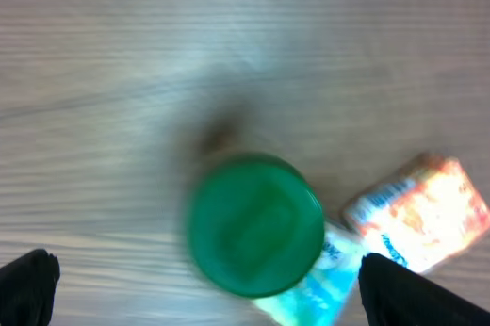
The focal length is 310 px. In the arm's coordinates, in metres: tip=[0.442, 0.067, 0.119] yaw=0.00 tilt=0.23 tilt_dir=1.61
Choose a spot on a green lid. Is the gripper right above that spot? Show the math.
Green lid: at (256, 225)
Spot straight below the gripper: (214, 217)
Gap right in the picture ≈ 0.018 m
Gap up in the picture ≈ -0.003 m
Picture right, in the arm's axes = (cos(yaw), sin(yaw)) = (cos(0.00), sin(0.00)) = (1.000, 0.000)
Picture up, in the arm's axes = (-sin(yaw), cos(yaw)) = (0.000, 1.000)
Move = gap right · picture right + gap up · picture up = 0.018 · (1.000, 0.000) + (-0.003) · (0.000, 1.000) = (0.018, -0.003) m
New position = tip + move = (0.442, 0.067) + (0.018, -0.003) = (0.460, 0.064) m
Length of the move = √(0.018² + (-0.003)²) = 0.018 m
Lined up (within 0.02 m)? 0.018 < 0.02, so yes
